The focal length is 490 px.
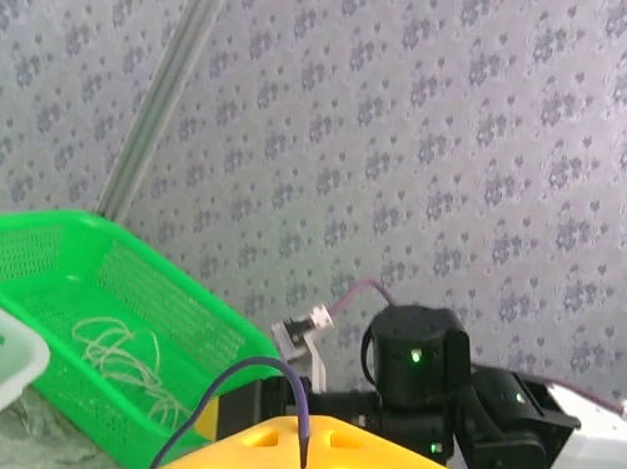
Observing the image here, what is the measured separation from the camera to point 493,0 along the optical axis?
0.712 m

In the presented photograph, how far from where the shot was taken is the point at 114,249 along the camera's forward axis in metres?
0.701

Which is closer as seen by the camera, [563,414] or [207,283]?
[563,414]

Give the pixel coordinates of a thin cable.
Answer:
(154, 389)

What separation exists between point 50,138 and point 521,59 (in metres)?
0.725

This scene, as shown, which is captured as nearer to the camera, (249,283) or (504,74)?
(504,74)

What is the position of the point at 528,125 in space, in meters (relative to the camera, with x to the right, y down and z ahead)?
(0.301, -0.152, 0.705)

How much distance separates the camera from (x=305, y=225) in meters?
0.841

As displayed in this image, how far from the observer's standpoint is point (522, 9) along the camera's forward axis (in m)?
0.699

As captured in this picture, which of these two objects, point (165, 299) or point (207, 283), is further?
point (207, 283)

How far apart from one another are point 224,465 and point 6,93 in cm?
77.9

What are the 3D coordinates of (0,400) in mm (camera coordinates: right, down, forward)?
(-235, 125, 351)

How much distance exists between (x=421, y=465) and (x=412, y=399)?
30.6 centimetres

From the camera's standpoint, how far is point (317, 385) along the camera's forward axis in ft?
1.345

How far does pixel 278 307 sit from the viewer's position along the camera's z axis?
870 mm

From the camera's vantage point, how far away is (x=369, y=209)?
79.8 centimetres

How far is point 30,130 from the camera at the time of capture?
2.453ft

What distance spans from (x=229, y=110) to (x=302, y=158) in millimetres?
166
